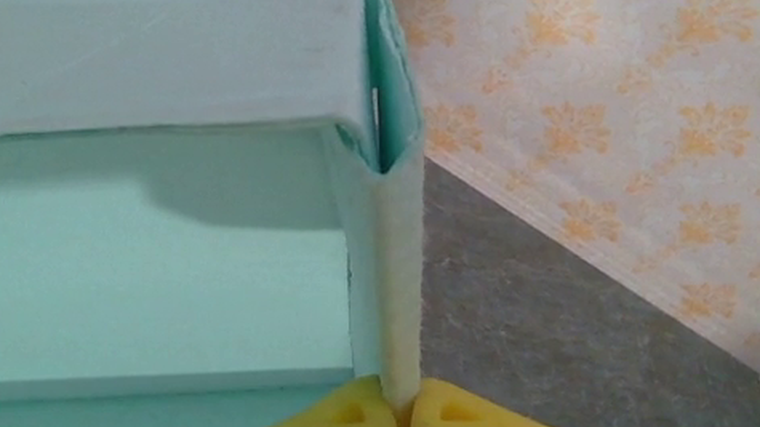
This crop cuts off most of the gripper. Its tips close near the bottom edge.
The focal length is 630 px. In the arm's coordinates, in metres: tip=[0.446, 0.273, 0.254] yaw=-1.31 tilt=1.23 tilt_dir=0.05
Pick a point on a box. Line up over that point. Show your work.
Box: pixel (127, 55)
Spot straight below the gripper: below the image
Error right in the image ≈ -0.053 m
Error up in the image ≈ 0.026 m
Image right, in the arm's axes = (cos(yaw), sin(yaw)) = (cos(-1.31), sin(-1.31)) = (0.258, -0.966)
Image up, in the arm's axes = (-sin(yaw), cos(yaw)) = (0.966, 0.258)
Move = error right × image right + error up × image up = -0.053 × (0.258, -0.966) + 0.026 × (0.966, 0.258) = (0.011, 0.058) m
Goal = tip + move = (0.446, 0.273) + (0.011, 0.058) = (0.457, 0.331) m
Distance to move = √(0.011² + 0.058²) = 0.059 m
Lined up to begin with (within 0.02 m)? 0.059 ≥ 0.02, so no
